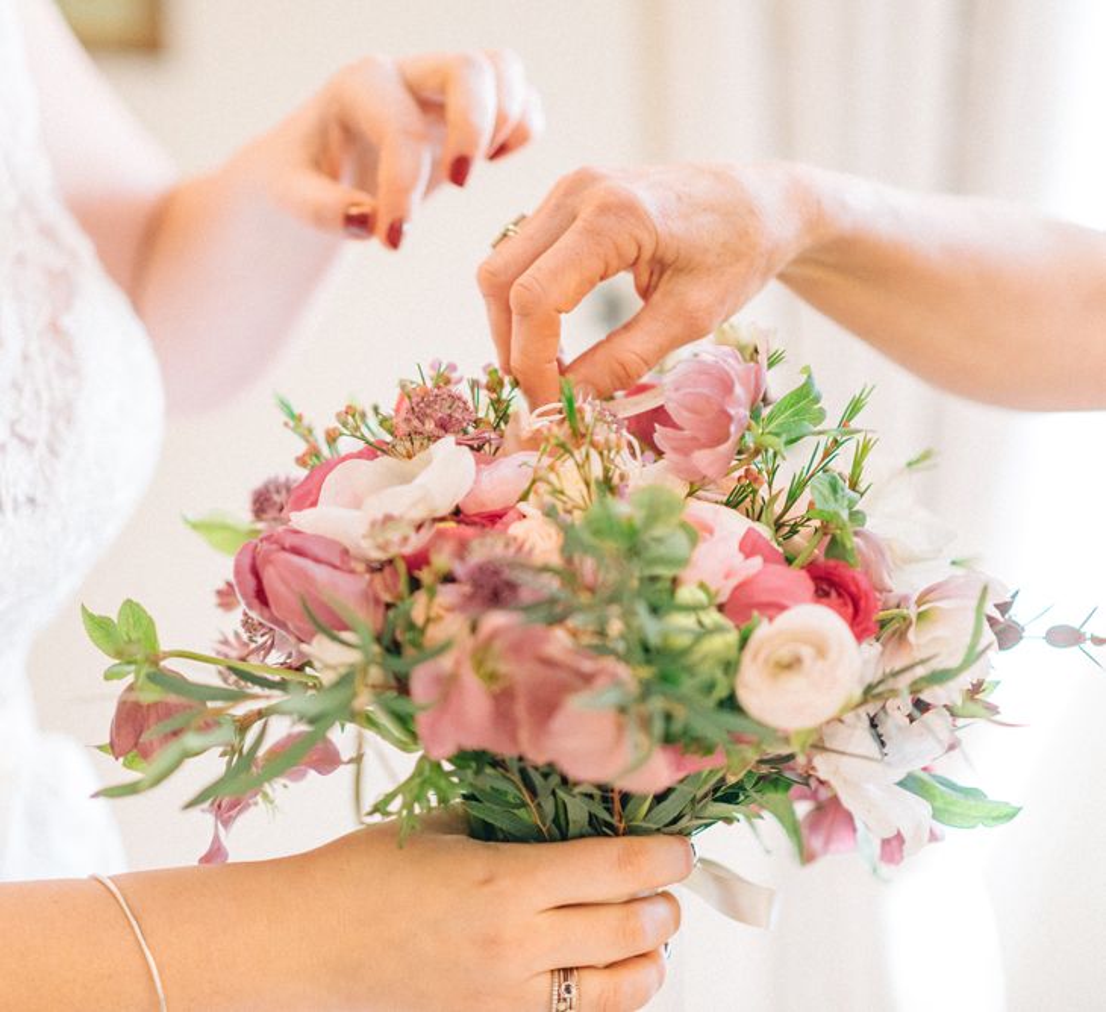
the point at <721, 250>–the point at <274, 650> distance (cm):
25
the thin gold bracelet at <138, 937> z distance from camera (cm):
70
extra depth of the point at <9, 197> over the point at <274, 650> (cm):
27
